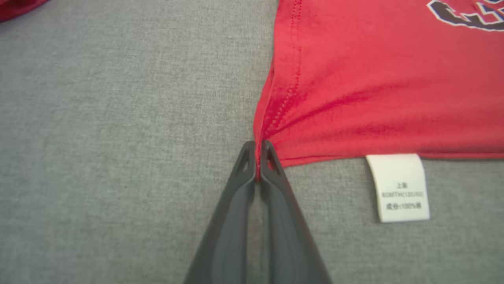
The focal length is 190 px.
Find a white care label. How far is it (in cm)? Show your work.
Location: (398, 187)
Opposite edges: (393, 154), (402, 221)
Apparent size = sqrt((402 - 393)^2 + (221 - 154)^2) = 68 px
Real size ≈ 3.3 cm
Distance from the camera = focal length * real size / apparent size = 190 * 3.3 / 68 = 9.2 cm
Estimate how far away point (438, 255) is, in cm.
8.4
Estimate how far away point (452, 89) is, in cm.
11.9
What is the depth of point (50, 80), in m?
0.114
